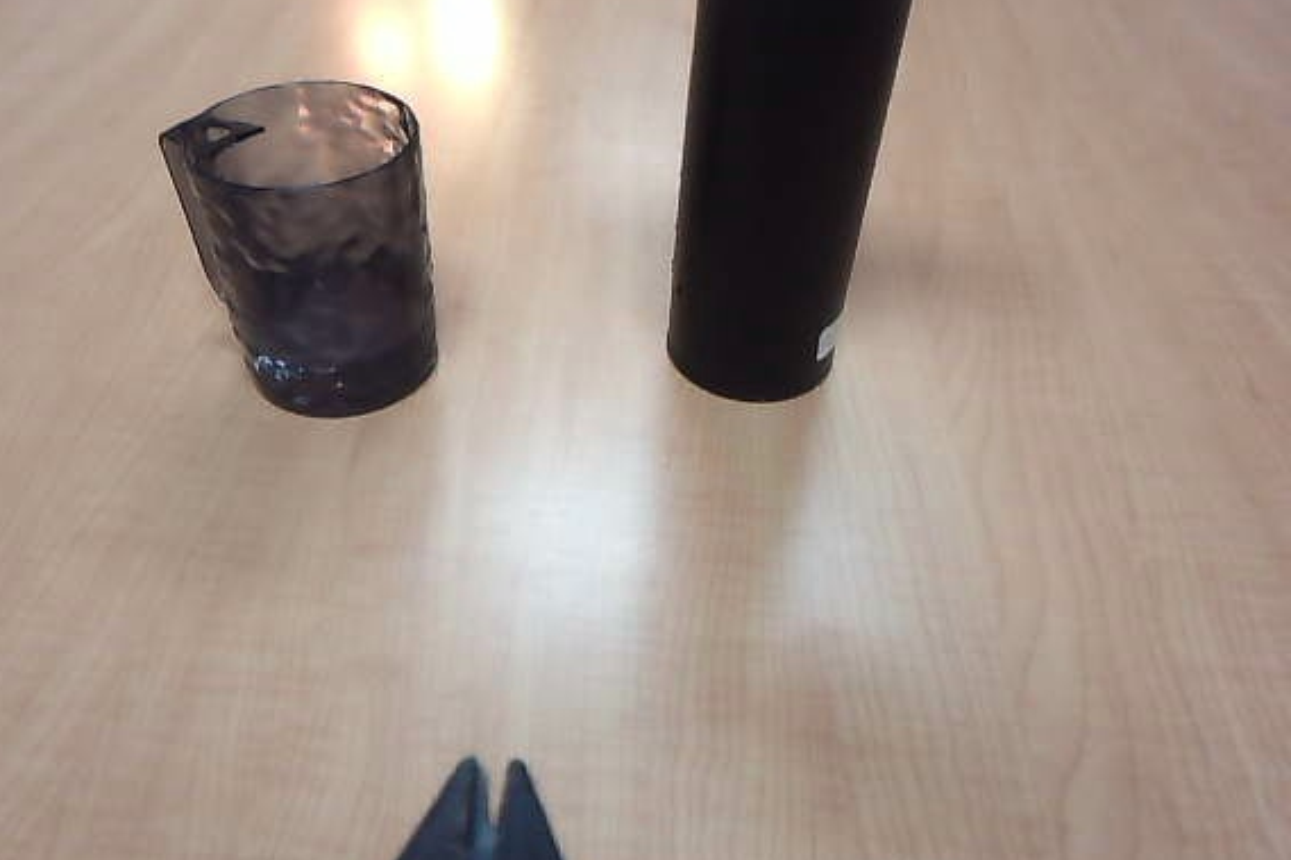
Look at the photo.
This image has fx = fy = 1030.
the cup_width ... 78 mm
the cup actual length ... 119 mm
